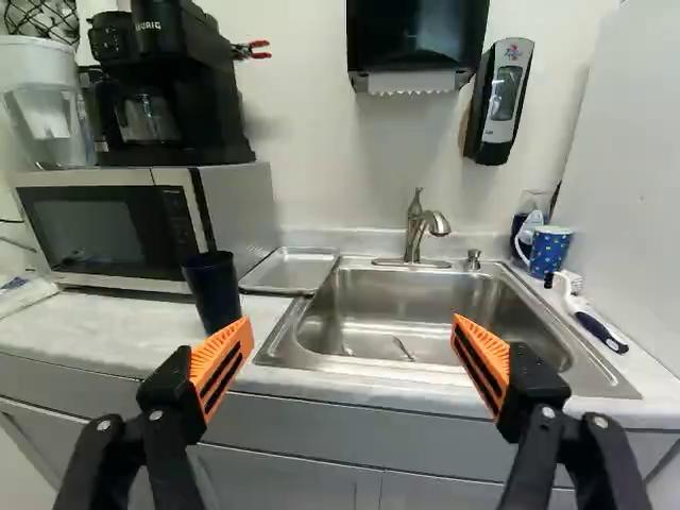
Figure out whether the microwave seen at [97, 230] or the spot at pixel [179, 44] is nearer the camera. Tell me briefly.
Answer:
Should be the spot at pixel [179, 44].
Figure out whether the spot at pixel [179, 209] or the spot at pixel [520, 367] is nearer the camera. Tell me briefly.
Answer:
Should be the spot at pixel [520, 367].
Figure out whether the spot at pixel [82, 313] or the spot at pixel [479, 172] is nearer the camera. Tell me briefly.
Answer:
Should be the spot at pixel [82, 313].
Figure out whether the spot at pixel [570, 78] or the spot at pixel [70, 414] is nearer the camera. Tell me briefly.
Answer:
Should be the spot at pixel [70, 414].
